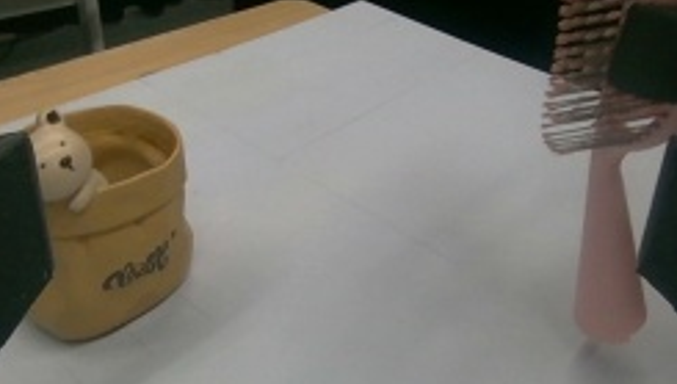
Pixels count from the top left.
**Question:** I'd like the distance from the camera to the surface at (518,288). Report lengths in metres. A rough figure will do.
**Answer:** 0.32 metres

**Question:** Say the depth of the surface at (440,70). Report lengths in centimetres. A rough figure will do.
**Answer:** 53 centimetres

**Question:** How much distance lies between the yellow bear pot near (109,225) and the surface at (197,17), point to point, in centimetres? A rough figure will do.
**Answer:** 227 centimetres

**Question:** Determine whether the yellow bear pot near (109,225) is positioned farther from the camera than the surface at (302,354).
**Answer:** Nope

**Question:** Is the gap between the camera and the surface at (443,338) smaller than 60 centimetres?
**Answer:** Yep

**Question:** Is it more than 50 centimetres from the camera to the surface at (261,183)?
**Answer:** Nope

